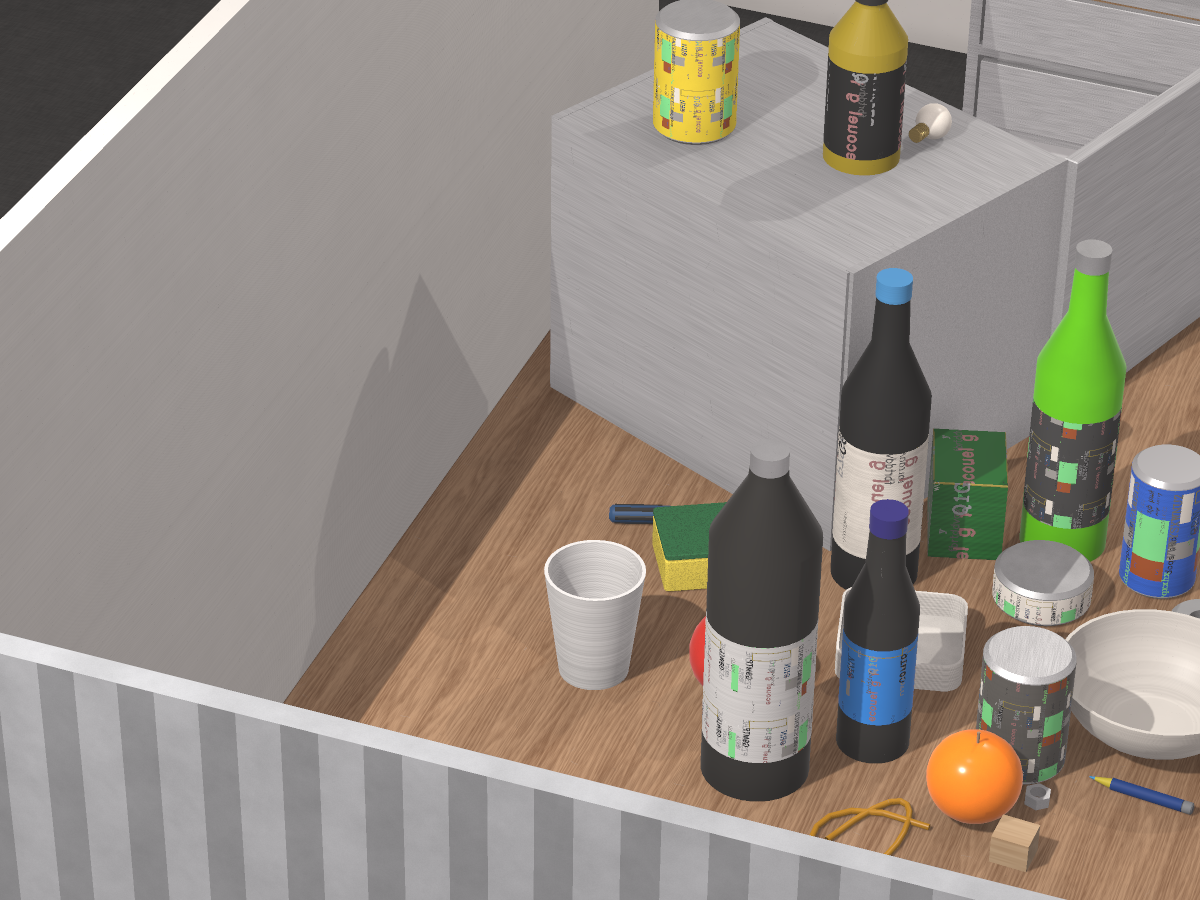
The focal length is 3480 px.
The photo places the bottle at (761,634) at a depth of 2.68 m.
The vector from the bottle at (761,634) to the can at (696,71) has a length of 0.58 m.
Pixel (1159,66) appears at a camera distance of 4.36 m.
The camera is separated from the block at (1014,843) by 2.70 m.
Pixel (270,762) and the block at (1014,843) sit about 0.70 m from each other.
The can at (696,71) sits 3.02 m from the camera.
